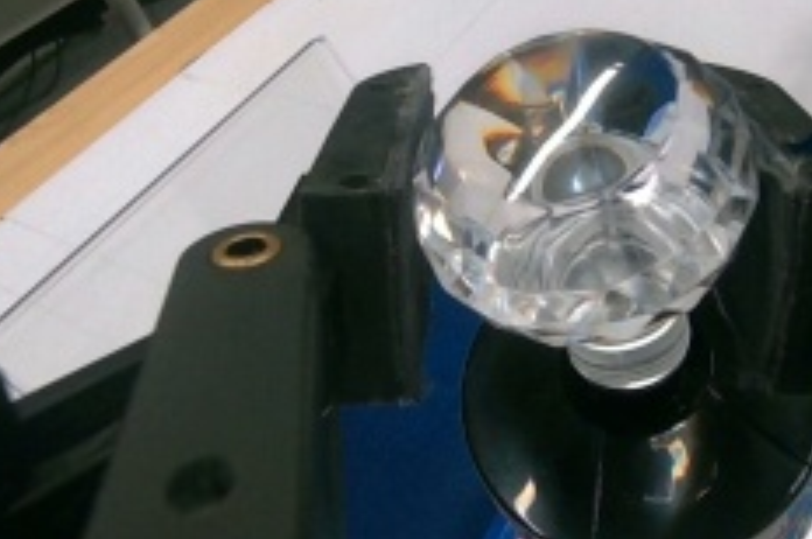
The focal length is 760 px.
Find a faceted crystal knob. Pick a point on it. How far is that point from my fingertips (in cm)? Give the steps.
Where the fingertips would meet: at (556, 146), depth ≈ 10.8 cm
Faceted crystal knob: at (586, 187), depth ≈ 8.8 cm
Ahead = object depth - fingertip depth = 8.8 - 10.8 = -2.0 cm
Right of the fingertips ≈ 0.3 cm
Down from the fingertips ≈ 0.6 cm
Distance = √(ahead² + right² + down²) = √((-2.0)² + 0.3² + 0.6²) = 2.1 cm
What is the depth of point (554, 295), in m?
0.087
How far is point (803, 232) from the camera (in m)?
0.082
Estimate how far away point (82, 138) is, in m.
0.437
